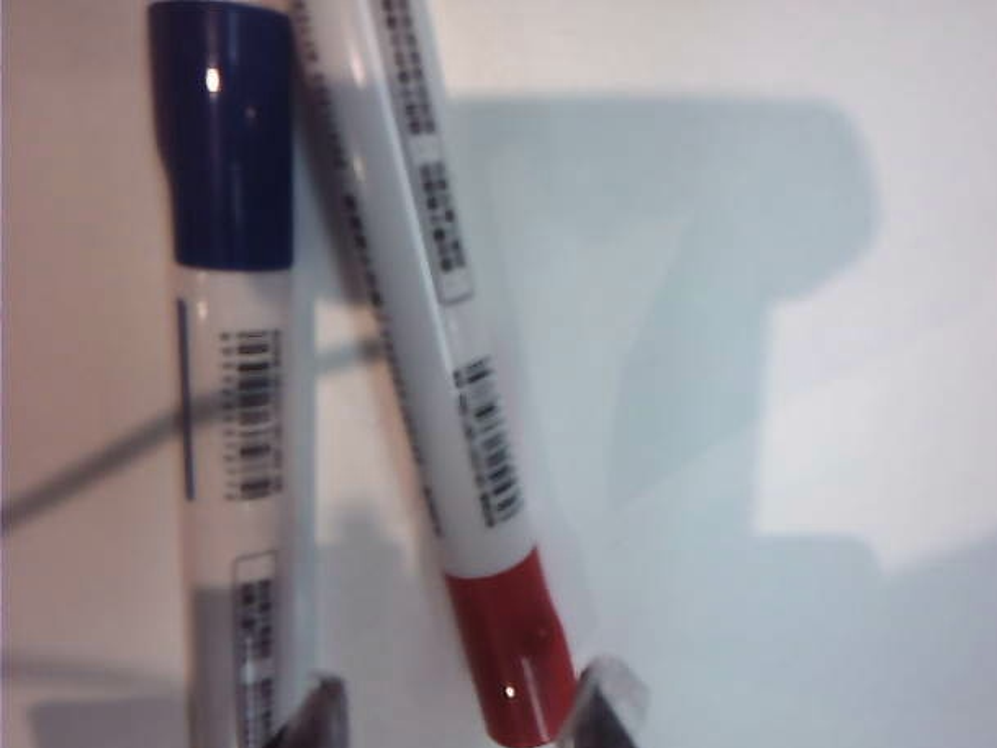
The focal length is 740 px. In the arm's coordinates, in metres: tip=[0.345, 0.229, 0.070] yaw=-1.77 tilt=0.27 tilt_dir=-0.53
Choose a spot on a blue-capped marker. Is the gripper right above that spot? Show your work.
Blue-capped marker: pixel (220, 53)
Where the gripper would land: (465, 614)
Error right in the image ≈ -0.027 m
Error up in the image ≈ 0.075 m
Image right, in the arm's axes = (cos(yaw), sin(yaw)) = (cos(-1.77), sin(-1.77)) = (-0.198, -0.980)
Image up, in the arm's axes = (-sin(yaw), cos(yaw)) = (0.980, -0.198)
Move = error right × image right + error up × image up = -0.027 × (-0.198, -0.980) + 0.075 × (0.980, -0.198) = (0.079, 0.012) m
Target = tip + move = (0.345, 0.229) + (0.079, 0.012) = (0.424, 0.241) m
Distance to move = √(0.079² + 0.012²) = 0.080 m
Lined up (within 0.02 m)? 0.080 ≥ 0.02, so no
